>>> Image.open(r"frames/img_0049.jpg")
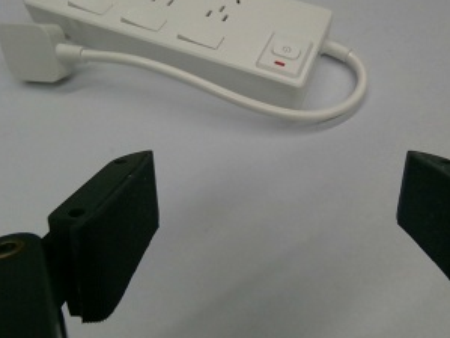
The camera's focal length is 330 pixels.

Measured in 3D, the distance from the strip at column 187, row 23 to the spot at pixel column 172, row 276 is 17 centimeters.
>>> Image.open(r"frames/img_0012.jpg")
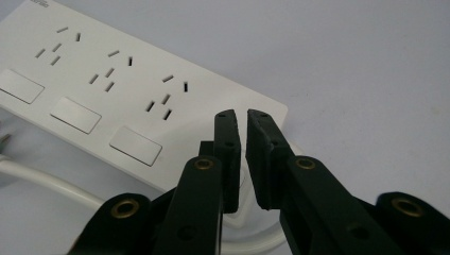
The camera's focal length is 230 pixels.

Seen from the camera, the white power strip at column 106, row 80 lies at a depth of 15 centimeters.
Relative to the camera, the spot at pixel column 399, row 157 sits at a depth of 18 centimeters.
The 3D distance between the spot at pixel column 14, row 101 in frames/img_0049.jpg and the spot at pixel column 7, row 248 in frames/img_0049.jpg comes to 20 centimeters.
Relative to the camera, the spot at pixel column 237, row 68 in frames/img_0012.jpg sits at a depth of 19 centimeters.
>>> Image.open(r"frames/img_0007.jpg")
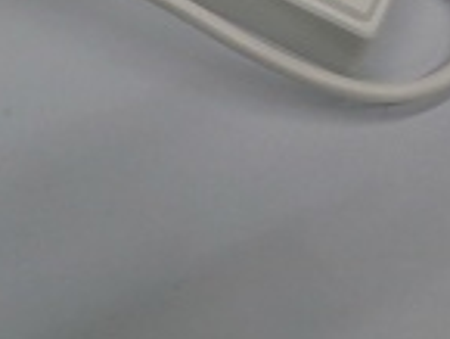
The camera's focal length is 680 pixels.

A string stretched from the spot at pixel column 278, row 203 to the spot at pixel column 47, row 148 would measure 8 centimeters.
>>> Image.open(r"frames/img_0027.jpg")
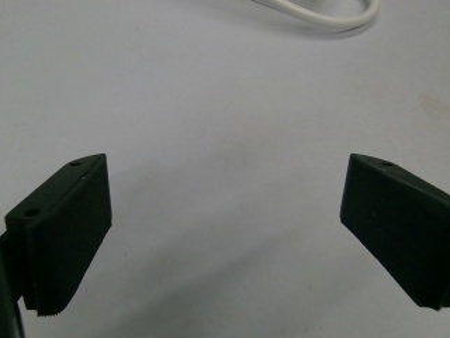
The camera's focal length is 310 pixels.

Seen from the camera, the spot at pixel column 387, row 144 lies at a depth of 17 centimeters.
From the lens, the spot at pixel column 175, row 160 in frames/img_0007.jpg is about 22 centimeters away.
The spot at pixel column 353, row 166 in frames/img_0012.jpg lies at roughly 17 centimeters from the camera.
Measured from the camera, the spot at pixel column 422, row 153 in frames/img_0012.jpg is 18 centimeters away.
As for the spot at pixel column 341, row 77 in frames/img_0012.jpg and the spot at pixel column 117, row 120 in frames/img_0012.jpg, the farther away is the spot at pixel column 341, row 77 in frames/img_0012.jpg.
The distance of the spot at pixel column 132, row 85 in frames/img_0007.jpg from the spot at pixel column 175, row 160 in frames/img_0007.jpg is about 3 centimeters.
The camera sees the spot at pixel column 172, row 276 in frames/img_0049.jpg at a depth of 17 centimeters.
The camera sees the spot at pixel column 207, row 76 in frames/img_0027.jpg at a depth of 18 centimeters.
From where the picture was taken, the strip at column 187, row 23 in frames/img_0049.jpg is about 23 centimeters away.
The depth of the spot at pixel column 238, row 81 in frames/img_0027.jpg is 18 centimeters.
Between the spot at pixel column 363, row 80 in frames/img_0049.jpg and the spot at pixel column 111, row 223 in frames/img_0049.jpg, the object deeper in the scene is the spot at pixel column 363, row 80 in frames/img_0049.jpg.
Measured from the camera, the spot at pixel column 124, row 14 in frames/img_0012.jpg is 21 centimeters away.
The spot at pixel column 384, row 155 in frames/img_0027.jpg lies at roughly 17 centimeters from the camera.
